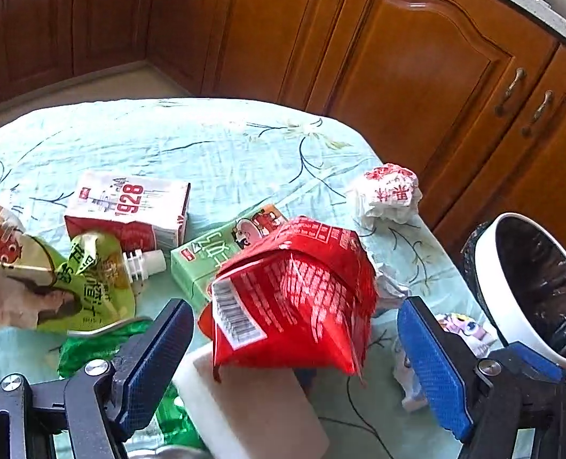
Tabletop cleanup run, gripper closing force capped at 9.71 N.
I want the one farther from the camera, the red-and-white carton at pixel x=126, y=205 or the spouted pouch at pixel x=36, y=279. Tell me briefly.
That would be the red-and-white carton.
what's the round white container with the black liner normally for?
Holding trash
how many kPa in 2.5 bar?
2.5 bar is 250 kPa.
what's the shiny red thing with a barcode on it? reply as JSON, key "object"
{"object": "crumpled red packet"}
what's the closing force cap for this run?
The closing force is capped at 9.71 N.
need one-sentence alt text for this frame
A gripper with blue fingertips over a table with a floral cloth, scattered with used packaging.
